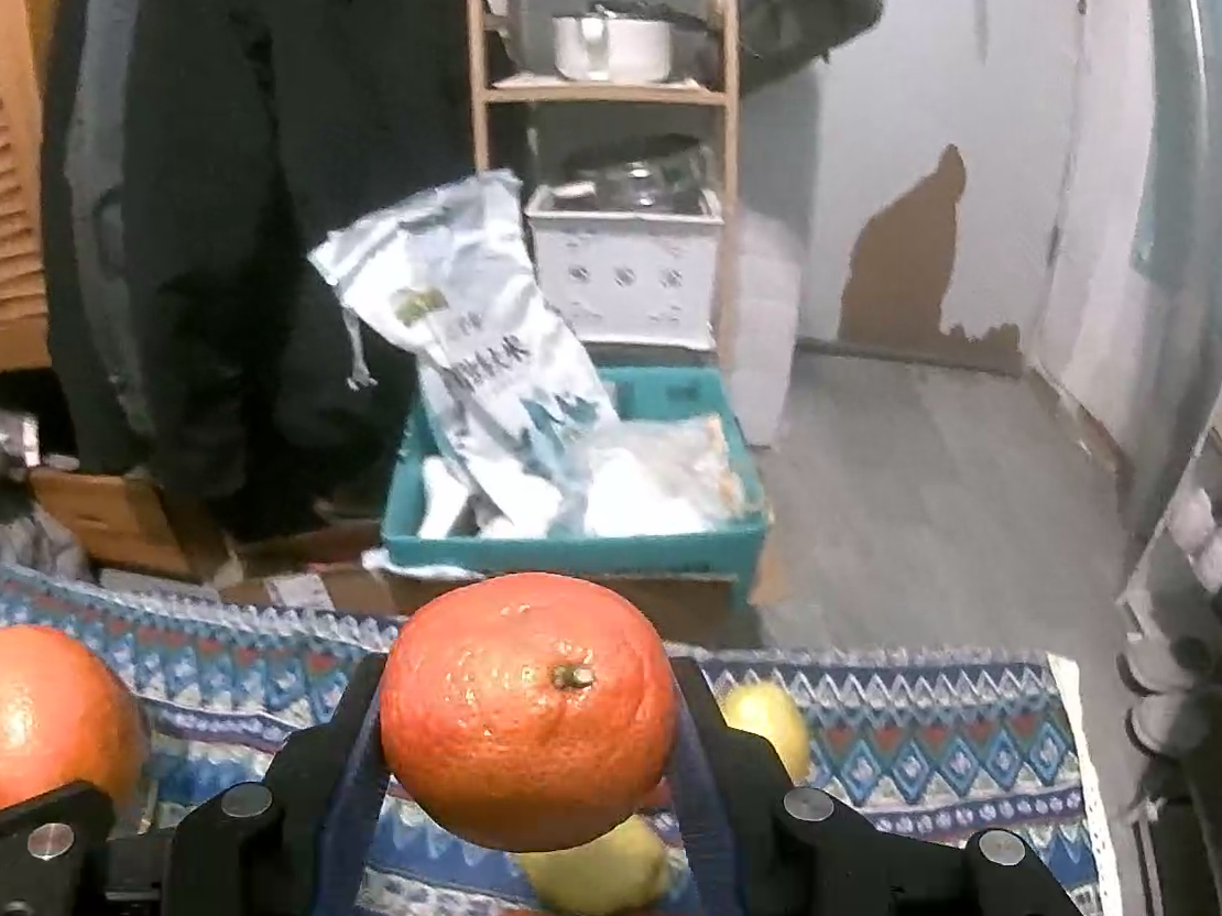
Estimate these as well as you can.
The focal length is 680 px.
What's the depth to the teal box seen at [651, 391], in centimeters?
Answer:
78.3 cm
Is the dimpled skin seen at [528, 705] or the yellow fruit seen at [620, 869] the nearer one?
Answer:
the dimpled skin
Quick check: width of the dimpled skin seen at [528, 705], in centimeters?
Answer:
4.3 cm
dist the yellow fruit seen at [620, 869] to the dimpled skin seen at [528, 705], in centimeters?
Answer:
27.7 cm
